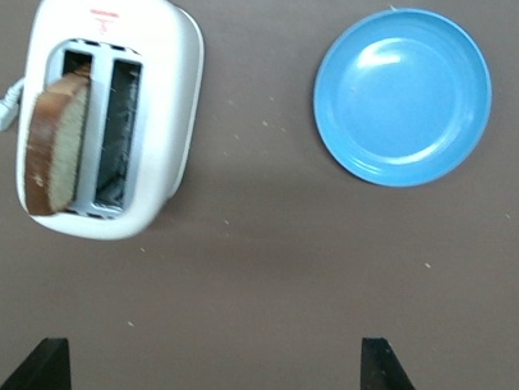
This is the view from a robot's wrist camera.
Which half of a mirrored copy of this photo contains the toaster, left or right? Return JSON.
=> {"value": "right"}
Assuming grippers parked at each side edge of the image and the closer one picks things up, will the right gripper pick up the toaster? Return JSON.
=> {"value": "no"}
